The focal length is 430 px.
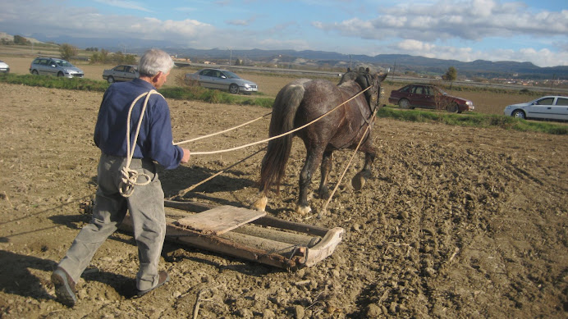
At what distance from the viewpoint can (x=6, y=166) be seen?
6879 mm

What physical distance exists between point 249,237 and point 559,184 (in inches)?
231

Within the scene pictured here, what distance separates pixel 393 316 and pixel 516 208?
368cm

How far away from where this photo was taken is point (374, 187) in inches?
278

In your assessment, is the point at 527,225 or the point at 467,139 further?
the point at 467,139

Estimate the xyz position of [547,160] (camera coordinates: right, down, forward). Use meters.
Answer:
(5.39, 0.02, 8.73)

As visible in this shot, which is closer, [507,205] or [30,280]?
[30,280]

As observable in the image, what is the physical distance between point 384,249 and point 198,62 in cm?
7390

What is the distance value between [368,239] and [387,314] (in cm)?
164

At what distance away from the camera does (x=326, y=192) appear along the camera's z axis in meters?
6.61

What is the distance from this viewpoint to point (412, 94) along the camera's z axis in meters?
21.8

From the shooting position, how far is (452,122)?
48.0ft

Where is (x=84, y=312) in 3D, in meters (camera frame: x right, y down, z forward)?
(-1.50, 1.15, 3.20)

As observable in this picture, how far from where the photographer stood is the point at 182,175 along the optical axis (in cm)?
724

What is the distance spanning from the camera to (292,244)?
14.0 feet

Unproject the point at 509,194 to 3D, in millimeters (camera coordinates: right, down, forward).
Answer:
(3519, 551, 6684)

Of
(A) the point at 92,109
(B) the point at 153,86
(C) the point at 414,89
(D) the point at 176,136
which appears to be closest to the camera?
(B) the point at 153,86

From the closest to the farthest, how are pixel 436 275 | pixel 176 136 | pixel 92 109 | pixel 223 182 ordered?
pixel 436 275 → pixel 223 182 → pixel 176 136 → pixel 92 109

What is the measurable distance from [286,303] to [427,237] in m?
2.44

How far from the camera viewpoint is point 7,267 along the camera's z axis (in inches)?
148

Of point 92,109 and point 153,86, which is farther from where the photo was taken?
point 92,109

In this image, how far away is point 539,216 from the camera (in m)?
5.95

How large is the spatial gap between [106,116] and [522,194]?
247 inches
